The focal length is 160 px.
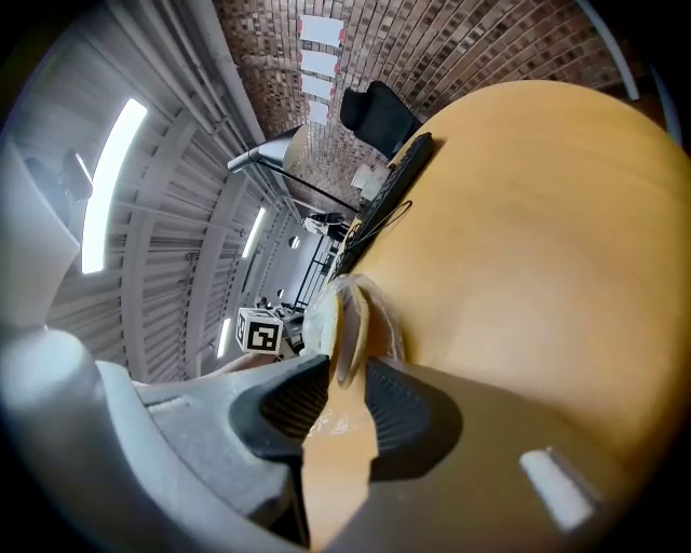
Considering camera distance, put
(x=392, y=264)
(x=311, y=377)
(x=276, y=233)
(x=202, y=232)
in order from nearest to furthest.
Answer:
1. (x=311, y=377)
2. (x=392, y=264)
3. (x=202, y=232)
4. (x=276, y=233)

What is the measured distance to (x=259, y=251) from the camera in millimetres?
4317

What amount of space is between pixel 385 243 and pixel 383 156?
2.011 metres

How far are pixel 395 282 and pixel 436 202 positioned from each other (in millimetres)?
100

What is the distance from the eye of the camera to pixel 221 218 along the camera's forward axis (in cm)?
252.5

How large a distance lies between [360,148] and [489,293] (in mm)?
2253

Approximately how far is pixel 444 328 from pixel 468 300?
2.4cm

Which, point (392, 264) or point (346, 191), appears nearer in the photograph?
point (392, 264)

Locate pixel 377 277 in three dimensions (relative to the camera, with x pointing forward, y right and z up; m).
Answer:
(0.234, 0.044, -0.002)

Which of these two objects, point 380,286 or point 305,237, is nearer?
point 380,286

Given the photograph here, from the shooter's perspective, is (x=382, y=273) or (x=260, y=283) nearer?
(x=382, y=273)

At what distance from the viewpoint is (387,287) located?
0.639 ft

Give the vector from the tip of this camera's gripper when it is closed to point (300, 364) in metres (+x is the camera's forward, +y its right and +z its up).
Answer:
(-0.019, -0.021, 0.000)

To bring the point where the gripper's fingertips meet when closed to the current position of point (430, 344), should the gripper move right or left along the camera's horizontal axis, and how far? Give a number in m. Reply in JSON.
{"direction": "right", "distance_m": 0.065}

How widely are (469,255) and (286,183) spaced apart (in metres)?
4.784

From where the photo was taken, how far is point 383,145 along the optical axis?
100.8cm

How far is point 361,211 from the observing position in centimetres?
52.1

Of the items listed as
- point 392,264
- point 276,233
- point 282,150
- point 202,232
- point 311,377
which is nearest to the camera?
point 311,377

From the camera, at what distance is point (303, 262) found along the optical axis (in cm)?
455.6

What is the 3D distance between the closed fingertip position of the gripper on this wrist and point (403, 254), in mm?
134

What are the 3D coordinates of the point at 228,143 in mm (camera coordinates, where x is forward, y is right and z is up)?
(1562, -1638, 1829)

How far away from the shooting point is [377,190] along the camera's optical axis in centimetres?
41.1

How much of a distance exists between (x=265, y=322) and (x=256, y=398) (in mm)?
233

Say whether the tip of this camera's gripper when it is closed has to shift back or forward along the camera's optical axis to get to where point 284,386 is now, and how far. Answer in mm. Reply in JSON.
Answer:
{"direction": "back", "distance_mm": 41}

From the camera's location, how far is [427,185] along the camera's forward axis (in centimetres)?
18.8

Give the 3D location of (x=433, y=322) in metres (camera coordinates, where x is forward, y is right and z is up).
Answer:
(0.107, 0.062, -0.034)

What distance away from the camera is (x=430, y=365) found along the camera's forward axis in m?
0.092
